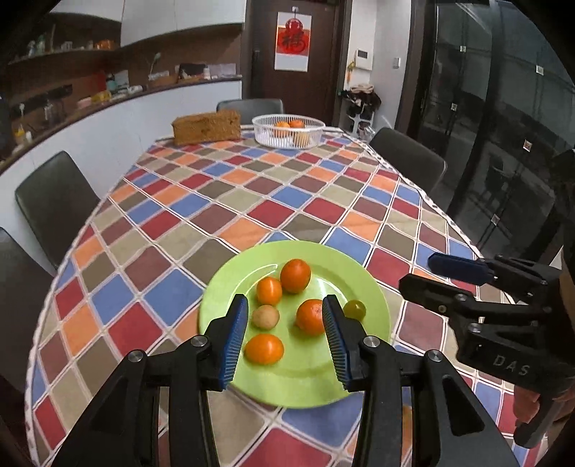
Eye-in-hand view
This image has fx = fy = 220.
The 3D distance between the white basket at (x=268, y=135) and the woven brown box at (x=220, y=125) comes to 0.190 m.
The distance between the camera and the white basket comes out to 0.674 m.
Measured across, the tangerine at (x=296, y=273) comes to 0.037 m.
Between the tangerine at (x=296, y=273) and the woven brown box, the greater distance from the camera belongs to the woven brown box.
